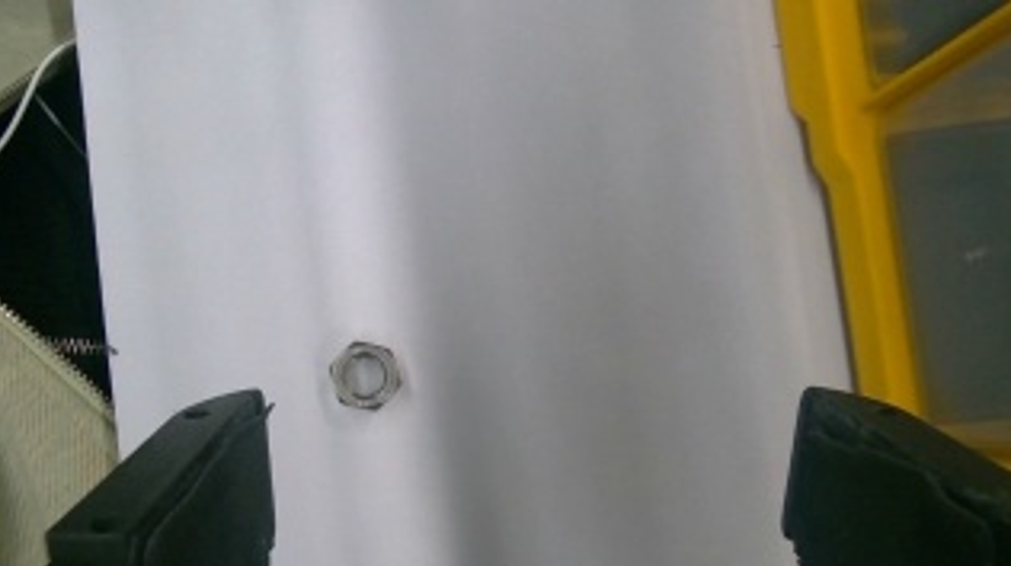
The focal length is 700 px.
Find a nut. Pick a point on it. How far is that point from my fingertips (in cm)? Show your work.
Where the fingertips would meet: pixel (520, 424), depth ≈ 11.2 cm
Nut: pixel (366, 375), depth ≈ 23.4 cm
Forward = object depth − fingertip depth = 23.4 − 11.2 = 12.2 cm
Right of the fingertips ≈ -4.2 cm
Down from the fingertips ≈ -0.9 cm
Straight-line distance = √(forward² + right² + down²) = √(12.2² + (-4.2)² + (-0.9)²) = 12.9 cm
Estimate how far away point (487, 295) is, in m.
0.241
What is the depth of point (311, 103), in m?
0.237
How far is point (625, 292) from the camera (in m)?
0.247
